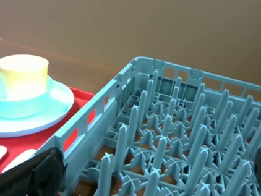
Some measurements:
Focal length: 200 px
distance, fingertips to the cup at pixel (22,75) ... 32.8 centimetres
